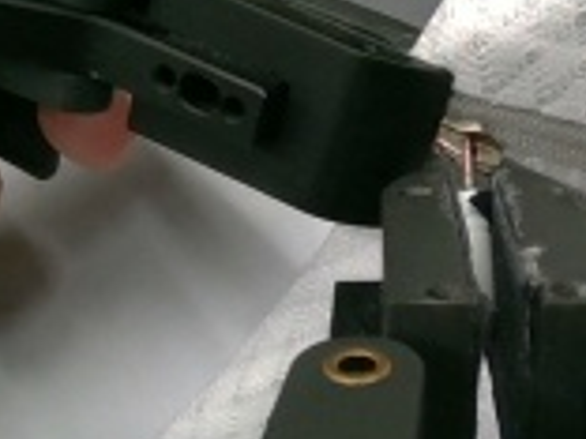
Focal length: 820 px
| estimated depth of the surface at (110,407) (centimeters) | 17.1 |
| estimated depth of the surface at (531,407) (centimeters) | 7.4 |
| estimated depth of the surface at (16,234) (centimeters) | 22.7 |
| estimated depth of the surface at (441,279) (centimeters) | 7.6 |
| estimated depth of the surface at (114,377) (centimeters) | 17.6 |
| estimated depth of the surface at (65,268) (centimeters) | 20.8 |
